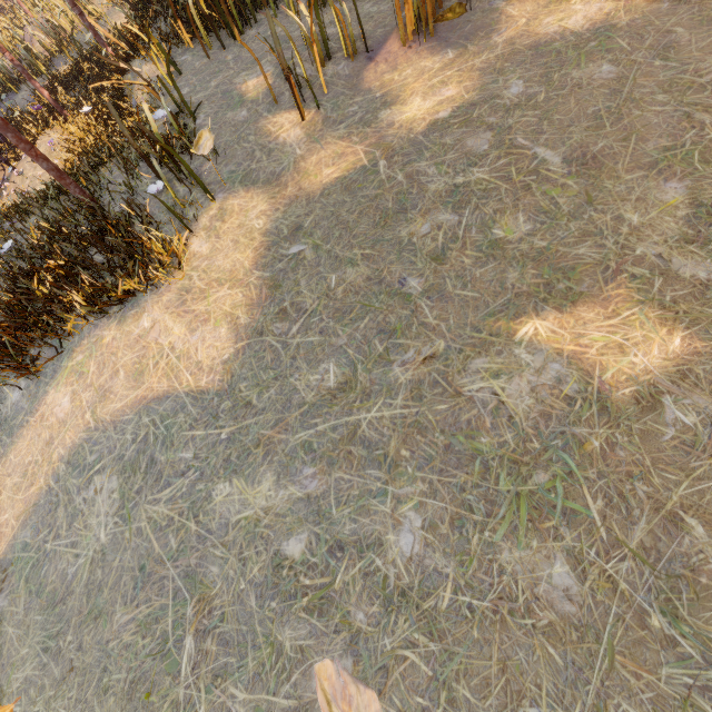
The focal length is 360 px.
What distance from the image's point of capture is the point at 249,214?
4582 mm

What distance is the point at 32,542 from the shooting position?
348 cm

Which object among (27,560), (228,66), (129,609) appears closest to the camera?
(129,609)

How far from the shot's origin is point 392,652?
2154 millimetres

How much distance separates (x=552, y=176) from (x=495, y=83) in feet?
6.18

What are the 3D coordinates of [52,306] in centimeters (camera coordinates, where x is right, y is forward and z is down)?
(-373, 438, -61)

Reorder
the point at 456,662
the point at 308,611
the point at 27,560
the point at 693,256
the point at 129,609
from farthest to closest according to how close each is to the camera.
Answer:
1. the point at 27,560
2. the point at 129,609
3. the point at 693,256
4. the point at 308,611
5. the point at 456,662

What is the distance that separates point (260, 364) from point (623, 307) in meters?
3.07

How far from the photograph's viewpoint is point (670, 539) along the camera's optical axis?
200 centimetres

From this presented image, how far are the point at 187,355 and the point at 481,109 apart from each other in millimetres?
4432

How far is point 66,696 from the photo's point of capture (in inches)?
107

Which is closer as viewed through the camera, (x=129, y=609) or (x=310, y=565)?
(x=310, y=565)

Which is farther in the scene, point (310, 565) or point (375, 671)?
point (310, 565)

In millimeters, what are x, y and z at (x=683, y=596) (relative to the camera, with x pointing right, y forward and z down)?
(1731, 1881, 1273)

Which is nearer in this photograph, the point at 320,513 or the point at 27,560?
the point at 320,513

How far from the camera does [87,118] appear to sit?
940cm

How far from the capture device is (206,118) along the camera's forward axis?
602 centimetres

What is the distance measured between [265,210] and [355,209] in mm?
1245

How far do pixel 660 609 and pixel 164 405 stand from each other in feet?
13.3

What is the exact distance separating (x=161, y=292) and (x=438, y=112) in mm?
4098

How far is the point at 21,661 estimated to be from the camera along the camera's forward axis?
299 cm

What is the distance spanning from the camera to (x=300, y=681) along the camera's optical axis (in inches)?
88.0

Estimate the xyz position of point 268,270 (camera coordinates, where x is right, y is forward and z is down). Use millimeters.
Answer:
(-990, 4035, -965)
